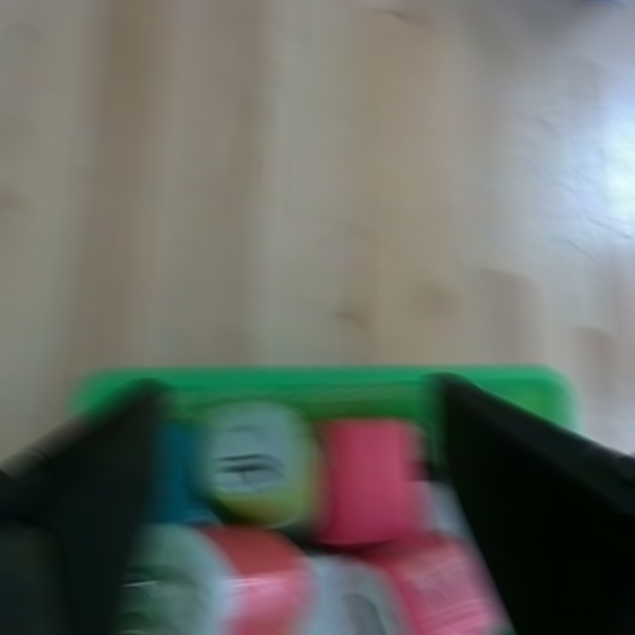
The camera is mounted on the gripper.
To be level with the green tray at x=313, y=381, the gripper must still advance 5.1 cm.
